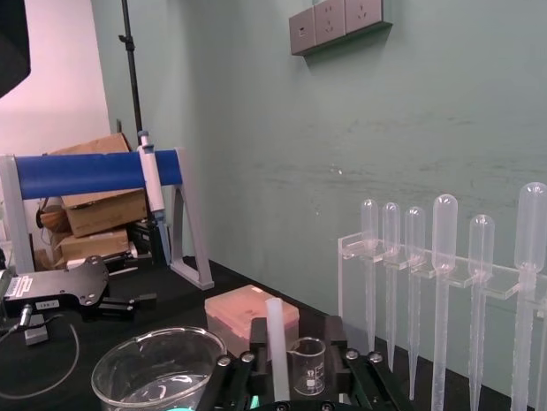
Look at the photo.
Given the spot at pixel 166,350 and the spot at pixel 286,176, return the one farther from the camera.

The spot at pixel 286,176

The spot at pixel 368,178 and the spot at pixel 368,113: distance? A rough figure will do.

139 mm

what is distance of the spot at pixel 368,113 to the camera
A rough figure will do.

745 mm

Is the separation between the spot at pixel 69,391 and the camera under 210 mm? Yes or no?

No

